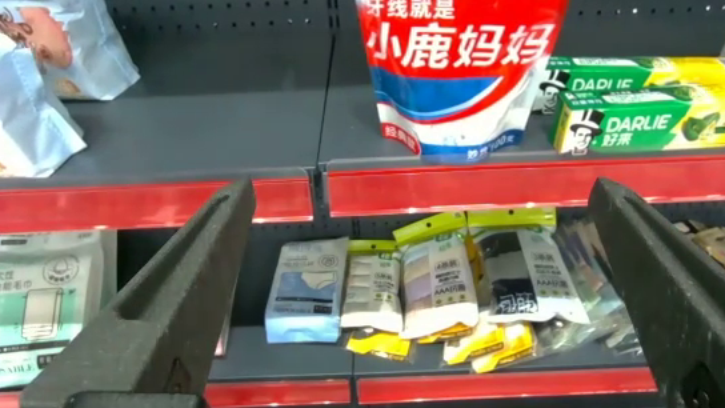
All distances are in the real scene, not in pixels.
Going straight from the spot at [271, 384] to the spot at [277, 235] covers 0.26 metres.
Between the spot at [132, 46] and the spot at [176, 180], the one lying at greater depth is the spot at [132, 46].
Measured point to point, the spot at [176, 180] and the spot at [427, 184] are 0.21 metres apart.
The depth of the spot at [277, 235] is 0.83 metres.
Relative to the camera, the spot at [427, 184] sits at a depth of 0.37 metres.
